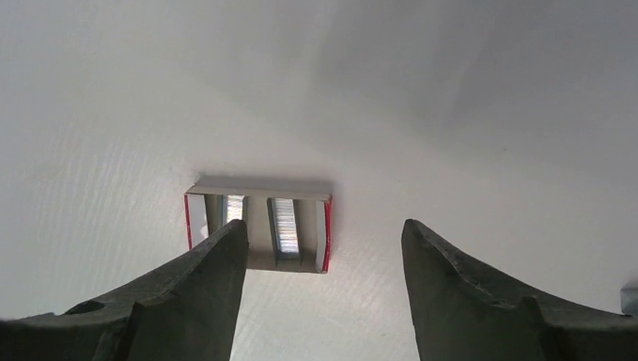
**Tell me the distance from the viewpoint to the spot at (520, 121).**
I'd estimate 16.7 centimeters.

**Tell me the distance from the viewpoint to the spot at (113, 279).**
I'd estimate 22.2 centimeters.

**Tell me the distance from the viewpoint to the spot at (567, 312).**
I'd estimate 6.7 centimeters.

**Tell me the distance from the viewpoint to the spot at (14, 303).**
I'd estimate 23.7 centimeters.

